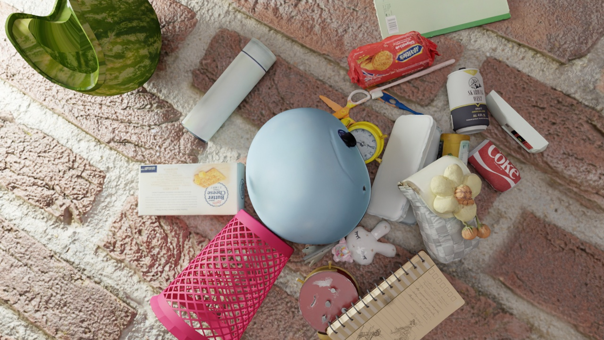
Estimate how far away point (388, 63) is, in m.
0.801
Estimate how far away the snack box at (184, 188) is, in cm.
87.7
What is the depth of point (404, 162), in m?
0.786
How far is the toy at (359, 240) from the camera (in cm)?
82.8
